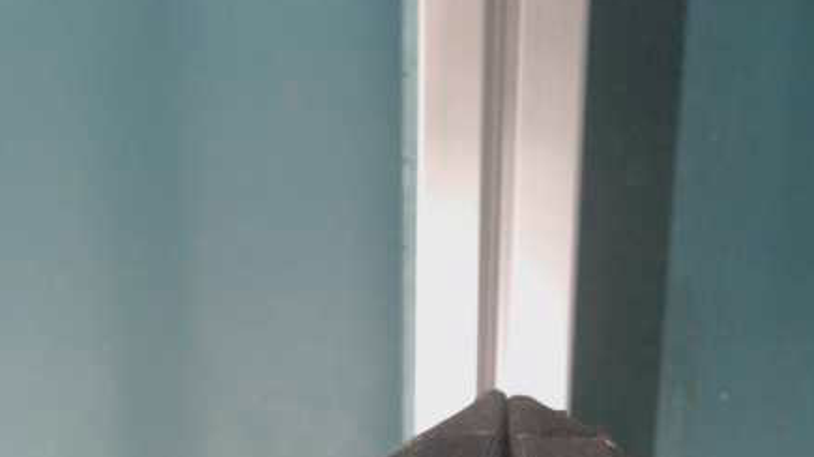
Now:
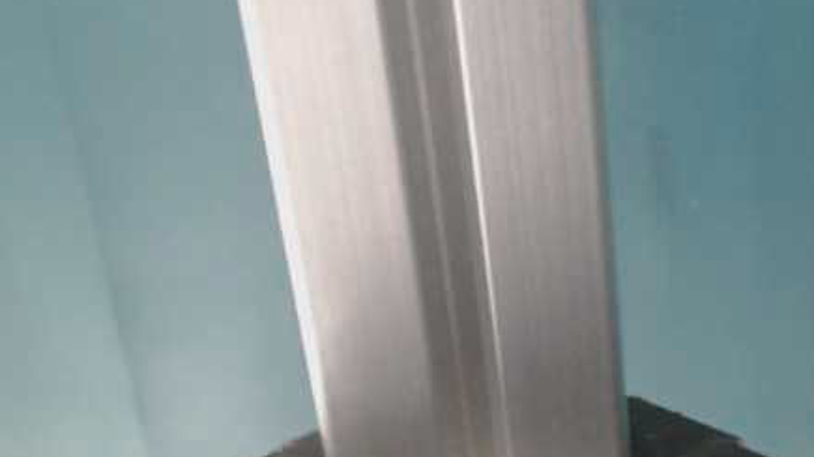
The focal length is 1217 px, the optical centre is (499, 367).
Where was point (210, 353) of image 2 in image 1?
out of view
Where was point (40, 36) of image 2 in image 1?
out of view
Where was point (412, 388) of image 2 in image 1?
moved
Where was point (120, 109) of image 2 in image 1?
out of view
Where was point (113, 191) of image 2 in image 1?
out of view
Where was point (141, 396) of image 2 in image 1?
out of view
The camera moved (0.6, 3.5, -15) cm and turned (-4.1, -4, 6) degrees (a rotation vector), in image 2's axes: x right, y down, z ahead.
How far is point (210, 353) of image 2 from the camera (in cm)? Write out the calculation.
Match in image 1: out of view, so can't triangulate
Estimated depth ≈ 45.2 cm
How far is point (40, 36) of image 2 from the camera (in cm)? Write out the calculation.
Match in image 1: out of view, so can't triangulate
Estimated depth ≈ 40.8 cm
